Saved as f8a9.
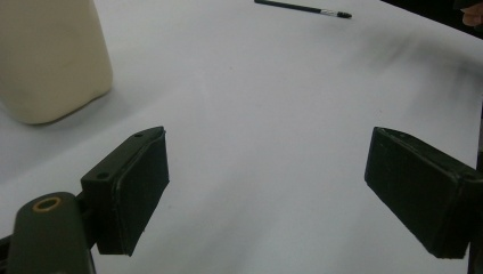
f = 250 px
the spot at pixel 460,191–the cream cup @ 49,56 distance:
0.217 meters
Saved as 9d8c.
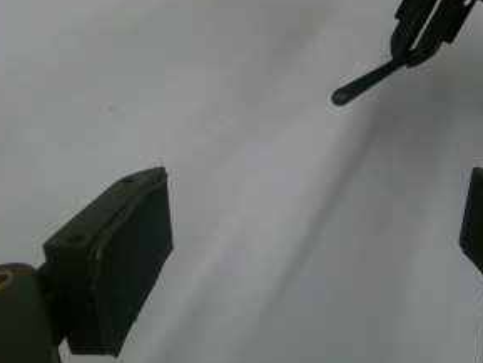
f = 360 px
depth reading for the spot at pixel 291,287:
0.191 meters
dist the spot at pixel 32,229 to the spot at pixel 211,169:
0.092 meters
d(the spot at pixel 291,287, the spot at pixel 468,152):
0.204 meters
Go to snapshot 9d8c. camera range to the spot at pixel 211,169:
0.215 meters
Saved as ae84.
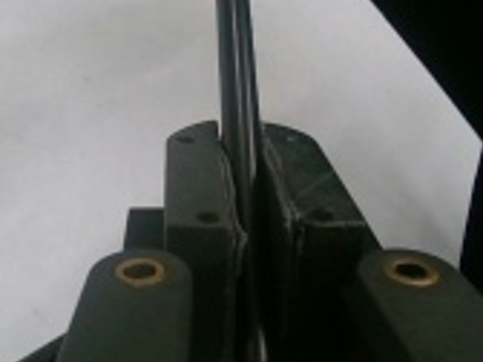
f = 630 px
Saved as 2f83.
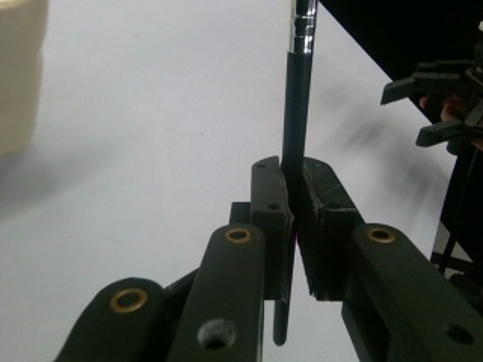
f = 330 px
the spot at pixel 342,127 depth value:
0.402 meters
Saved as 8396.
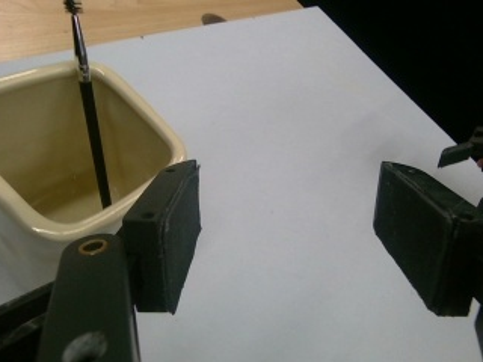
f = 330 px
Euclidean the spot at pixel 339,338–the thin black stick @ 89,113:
0.253 meters
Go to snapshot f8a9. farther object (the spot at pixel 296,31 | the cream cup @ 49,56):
the spot at pixel 296,31
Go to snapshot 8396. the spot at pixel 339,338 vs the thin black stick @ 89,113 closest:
the thin black stick @ 89,113
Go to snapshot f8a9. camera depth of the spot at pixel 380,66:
0.341 meters
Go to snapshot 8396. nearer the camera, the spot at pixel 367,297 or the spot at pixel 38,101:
the spot at pixel 38,101
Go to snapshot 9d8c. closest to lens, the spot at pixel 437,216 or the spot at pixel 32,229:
the spot at pixel 32,229
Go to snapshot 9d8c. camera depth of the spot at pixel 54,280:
0.070 meters
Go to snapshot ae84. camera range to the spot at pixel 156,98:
0.233 meters
